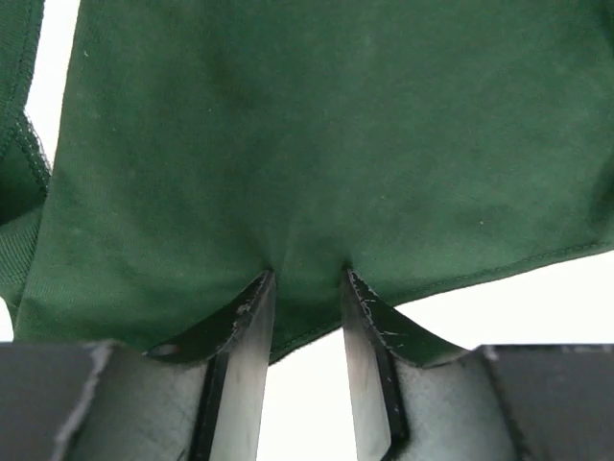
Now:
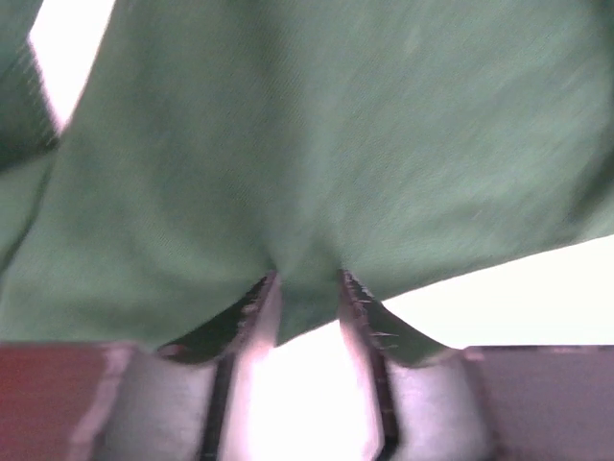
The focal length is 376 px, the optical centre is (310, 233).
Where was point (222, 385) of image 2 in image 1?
on the gripper
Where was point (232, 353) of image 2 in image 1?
on the gripper
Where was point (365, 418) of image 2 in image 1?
on the gripper
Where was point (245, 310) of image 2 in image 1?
on the gripper
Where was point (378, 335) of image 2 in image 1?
on the gripper
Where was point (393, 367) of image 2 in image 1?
on the gripper
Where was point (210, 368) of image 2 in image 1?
on the gripper
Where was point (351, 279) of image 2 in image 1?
on the gripper
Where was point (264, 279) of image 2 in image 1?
on the gripper
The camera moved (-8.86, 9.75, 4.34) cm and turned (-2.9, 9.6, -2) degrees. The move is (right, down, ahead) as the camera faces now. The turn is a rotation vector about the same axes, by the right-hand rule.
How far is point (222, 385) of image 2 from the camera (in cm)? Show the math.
In image 1: it moves with the camera, so can't triangulate
Depth by eye: about 6.1 cm
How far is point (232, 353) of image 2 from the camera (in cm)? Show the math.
In image 1: it moves with the camera, so can't triangulate
Depth by eye: about 7.1 cm
